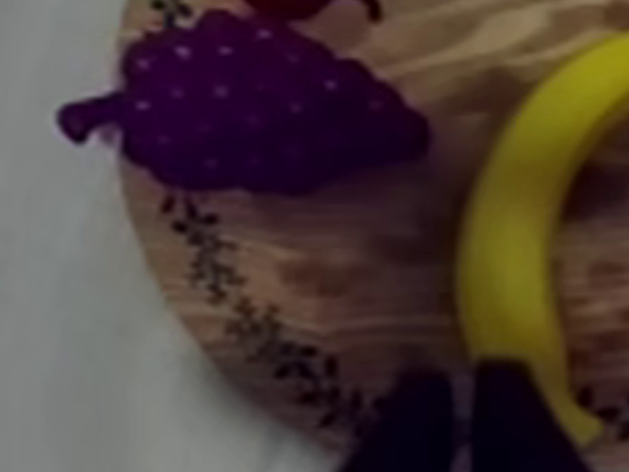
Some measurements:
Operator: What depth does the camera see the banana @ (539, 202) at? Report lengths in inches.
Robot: 13.7 in
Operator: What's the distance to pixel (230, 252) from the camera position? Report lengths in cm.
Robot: 40.5 cm
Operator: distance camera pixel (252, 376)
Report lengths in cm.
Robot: 39.7 cm
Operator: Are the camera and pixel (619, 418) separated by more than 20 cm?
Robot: Yes
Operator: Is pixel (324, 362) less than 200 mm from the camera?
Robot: No
